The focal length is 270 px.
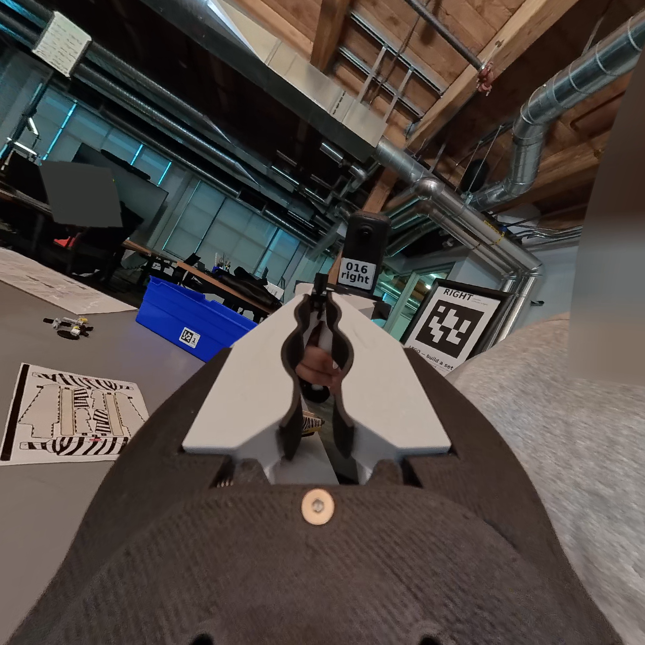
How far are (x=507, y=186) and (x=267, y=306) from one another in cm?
227.3

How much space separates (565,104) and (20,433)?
99.36 inches

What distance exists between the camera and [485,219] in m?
2.613

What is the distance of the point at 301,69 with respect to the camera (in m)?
2.317

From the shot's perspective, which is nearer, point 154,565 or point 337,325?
point 154,565

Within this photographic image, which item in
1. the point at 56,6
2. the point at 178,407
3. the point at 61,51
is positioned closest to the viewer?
the point at 178,407

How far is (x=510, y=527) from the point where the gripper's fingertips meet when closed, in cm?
12.0

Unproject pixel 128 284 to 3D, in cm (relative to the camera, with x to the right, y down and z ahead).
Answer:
(-315.9, -62.8, 441.5)

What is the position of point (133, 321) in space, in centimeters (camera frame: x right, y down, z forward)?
(-39.6, -0.1, 56.7)

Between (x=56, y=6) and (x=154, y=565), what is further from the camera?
(x=56, y=6)

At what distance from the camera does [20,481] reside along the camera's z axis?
168mm

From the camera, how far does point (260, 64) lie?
2.291m

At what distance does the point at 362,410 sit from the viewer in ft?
0.240

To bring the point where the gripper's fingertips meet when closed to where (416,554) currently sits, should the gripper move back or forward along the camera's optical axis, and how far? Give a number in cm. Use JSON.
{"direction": "back", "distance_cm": 10.8}

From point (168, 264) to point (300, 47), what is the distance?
320.4 cm

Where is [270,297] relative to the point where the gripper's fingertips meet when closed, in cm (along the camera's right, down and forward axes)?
(-35.7, -15.9, 171.8)

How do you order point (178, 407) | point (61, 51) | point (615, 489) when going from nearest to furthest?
point (178, 407) → point (615, 489) → point (61, 51)

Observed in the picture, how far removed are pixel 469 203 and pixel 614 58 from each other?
1.433 metres

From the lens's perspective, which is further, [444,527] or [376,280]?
[376,280]

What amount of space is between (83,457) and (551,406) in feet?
1.306

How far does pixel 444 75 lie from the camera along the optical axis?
2480mm

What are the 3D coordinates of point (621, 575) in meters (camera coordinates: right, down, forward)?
(0.183, 0.154, 0.165)

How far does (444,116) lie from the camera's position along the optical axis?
7.906ft

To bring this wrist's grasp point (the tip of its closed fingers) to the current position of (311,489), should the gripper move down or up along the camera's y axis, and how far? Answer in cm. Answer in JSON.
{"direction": "down", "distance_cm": 4.7}

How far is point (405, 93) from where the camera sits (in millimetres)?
2796

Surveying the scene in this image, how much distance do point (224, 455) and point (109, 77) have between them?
22.713ft

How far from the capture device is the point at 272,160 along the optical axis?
4.518 metres
